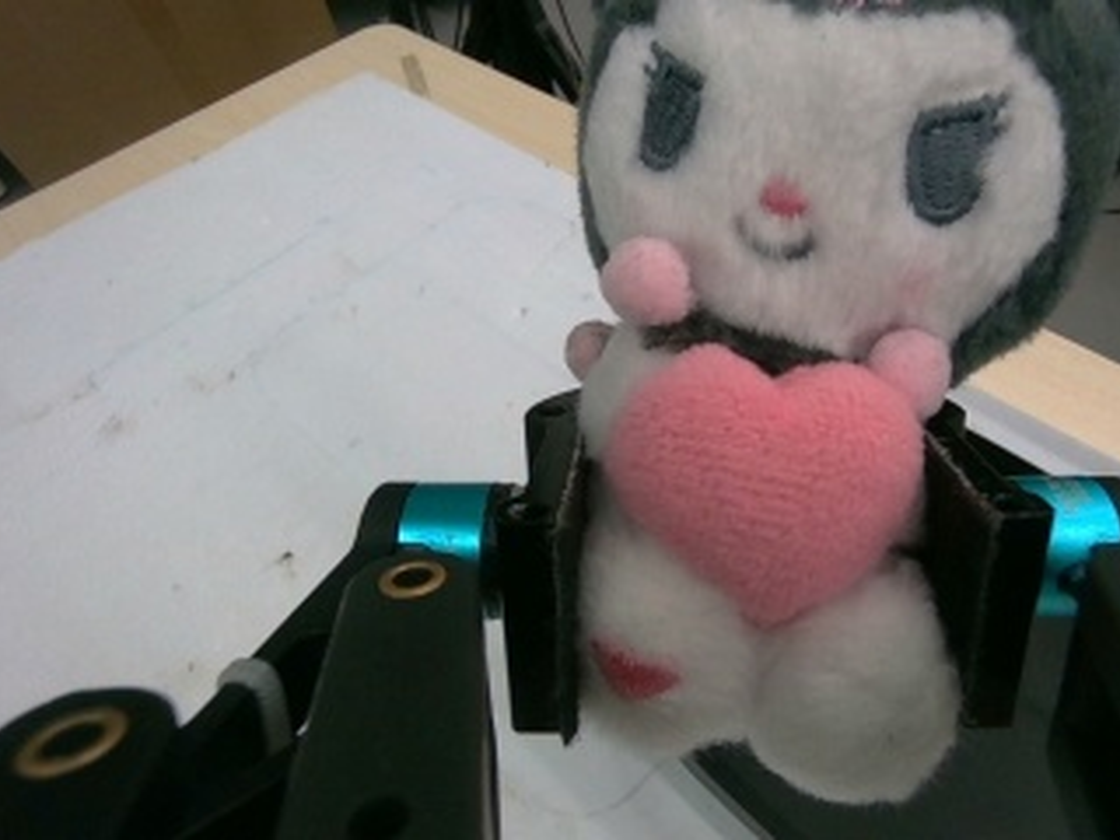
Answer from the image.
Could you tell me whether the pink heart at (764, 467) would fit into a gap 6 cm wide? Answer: yep
